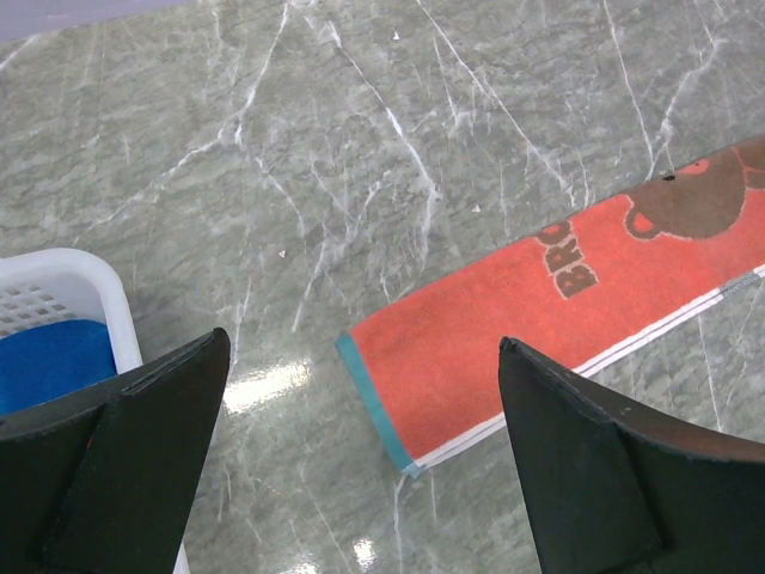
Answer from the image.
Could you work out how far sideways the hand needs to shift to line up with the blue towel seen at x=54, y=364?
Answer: Estimate: 0.202 meters left.
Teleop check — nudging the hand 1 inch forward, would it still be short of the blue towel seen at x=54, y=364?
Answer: Yep.
